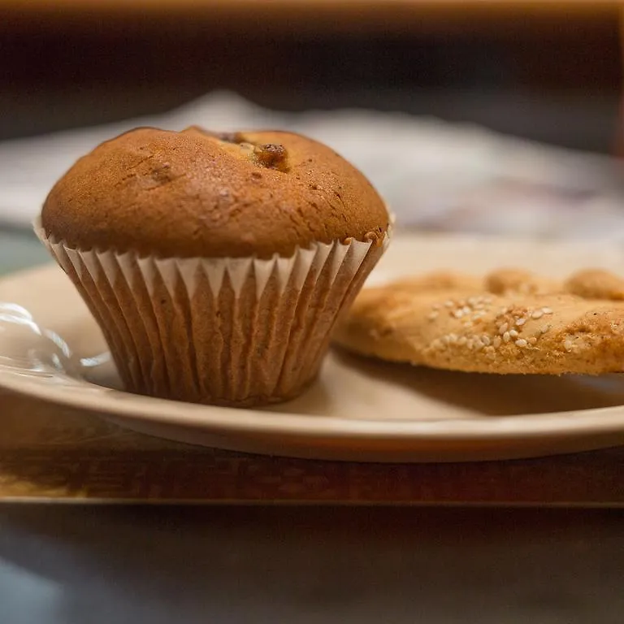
does the muffin @ (214, 257) exceed 46 centimetres in distance from the camera
(Y/N) N
Tell me the distance from the viewpoint to the paper cupcake liner @ (218, 318). 24.1 centimetres
Estimate the true distance between the muffin @ (214, 257) and the cracked muffin crust @ (212, 195). 1.3 centimetres
In this picture, how far from the camera is the cracked muffin crust @ (212, 195)? 22.9 centimetres
